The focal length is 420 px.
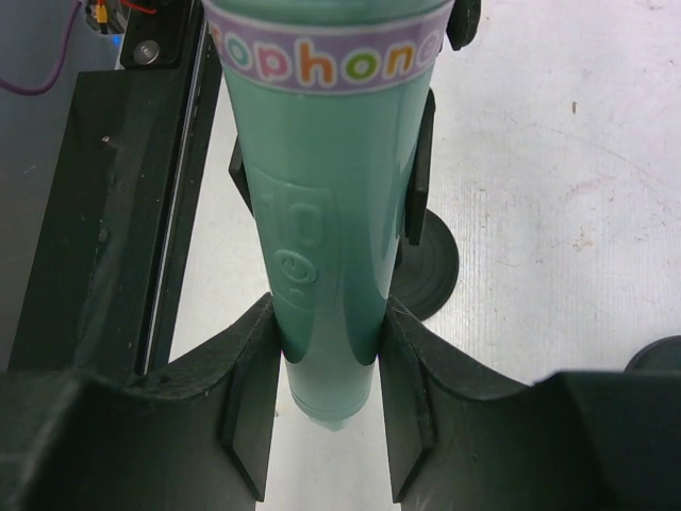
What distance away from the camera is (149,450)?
0.160 ft

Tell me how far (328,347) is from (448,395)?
62 millimetres

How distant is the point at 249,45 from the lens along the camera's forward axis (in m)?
0.060

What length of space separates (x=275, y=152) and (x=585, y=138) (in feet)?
1.239

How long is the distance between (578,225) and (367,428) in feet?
0.794

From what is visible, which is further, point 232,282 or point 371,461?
point 232,282

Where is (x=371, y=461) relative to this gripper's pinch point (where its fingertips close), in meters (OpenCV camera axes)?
(0.030, 0.146, 0.181)

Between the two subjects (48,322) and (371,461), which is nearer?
(371,461)

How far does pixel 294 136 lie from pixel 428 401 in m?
0.049

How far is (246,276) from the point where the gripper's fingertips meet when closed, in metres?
0.248

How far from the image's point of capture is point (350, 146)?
0.072 m

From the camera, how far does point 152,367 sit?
38.3cm

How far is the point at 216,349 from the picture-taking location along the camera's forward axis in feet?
0.305

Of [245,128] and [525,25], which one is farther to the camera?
[525,25]

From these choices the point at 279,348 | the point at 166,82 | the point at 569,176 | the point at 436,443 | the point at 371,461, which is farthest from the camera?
the point at 166,82

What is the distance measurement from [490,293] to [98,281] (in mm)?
364

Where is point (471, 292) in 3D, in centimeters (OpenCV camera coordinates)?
(11.1, 3.2, 34.9)

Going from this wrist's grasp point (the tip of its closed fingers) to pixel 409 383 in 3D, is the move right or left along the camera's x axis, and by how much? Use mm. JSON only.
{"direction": "right", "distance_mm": 17}

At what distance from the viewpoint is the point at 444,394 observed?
6.4cm

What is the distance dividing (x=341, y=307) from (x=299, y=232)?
0.029 meters

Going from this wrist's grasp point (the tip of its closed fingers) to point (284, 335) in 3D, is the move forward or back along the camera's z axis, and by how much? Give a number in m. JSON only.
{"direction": "back", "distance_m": 0.021}

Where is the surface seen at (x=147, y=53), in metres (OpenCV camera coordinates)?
(-0.209, -0.219, 0.454)

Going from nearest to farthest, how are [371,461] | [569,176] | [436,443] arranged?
[436,443], [371,461], [569,176]

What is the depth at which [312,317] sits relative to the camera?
4.39 inches

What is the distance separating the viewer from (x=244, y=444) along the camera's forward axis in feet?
0.274

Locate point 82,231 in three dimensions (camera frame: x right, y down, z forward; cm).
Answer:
(-25.9, -2.3, 42.1)

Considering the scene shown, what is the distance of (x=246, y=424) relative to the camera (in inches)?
3.36
